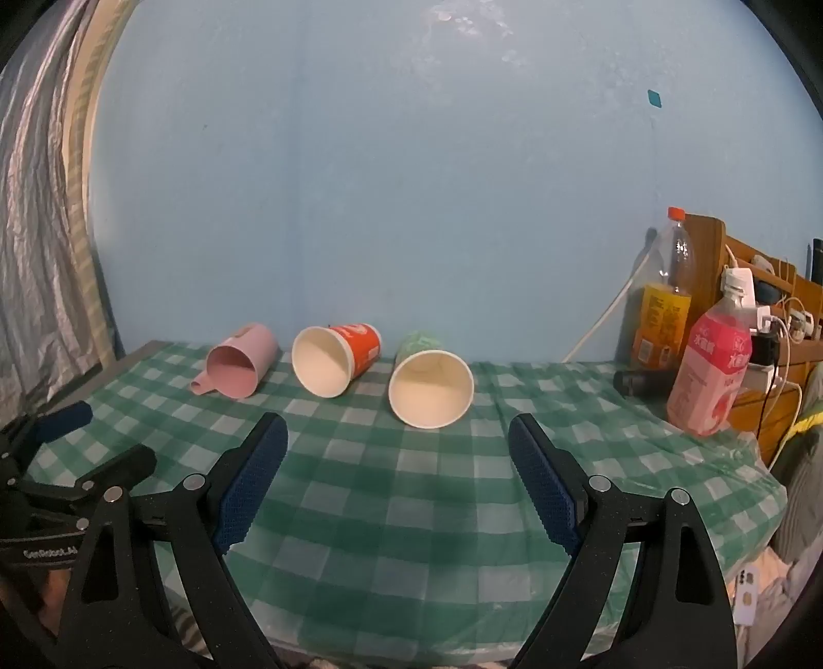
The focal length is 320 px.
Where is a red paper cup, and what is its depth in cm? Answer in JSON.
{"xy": [327, 356], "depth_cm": 41.0}
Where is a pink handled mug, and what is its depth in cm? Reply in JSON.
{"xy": [238, 363], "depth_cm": 40.9}
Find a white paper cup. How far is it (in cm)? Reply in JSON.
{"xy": [432, 384], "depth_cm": 37.3}
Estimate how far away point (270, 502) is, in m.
0.218
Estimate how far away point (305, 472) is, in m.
0.255
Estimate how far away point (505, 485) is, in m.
0.241
